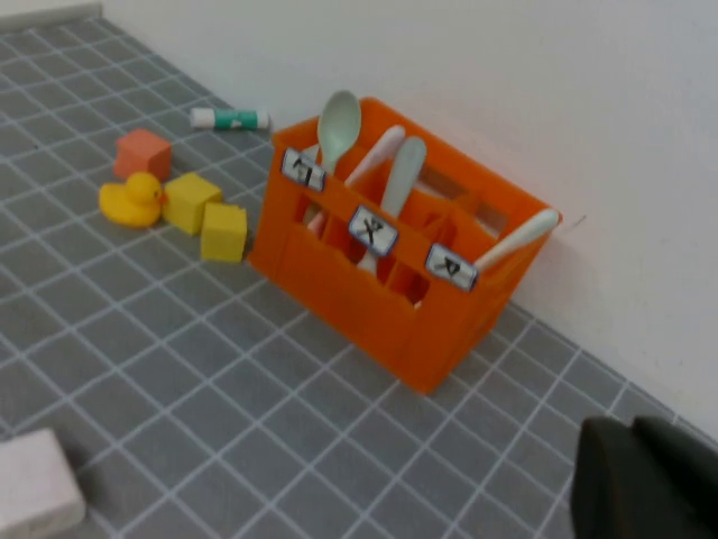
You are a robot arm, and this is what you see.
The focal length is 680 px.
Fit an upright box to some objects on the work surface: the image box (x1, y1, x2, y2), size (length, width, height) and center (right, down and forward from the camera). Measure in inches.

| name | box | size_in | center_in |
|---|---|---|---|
| yellow block | [201, 202, 248, 262] | [1.4, 1.0, 1.4] | [-4.6, -1.2, 23.0] |

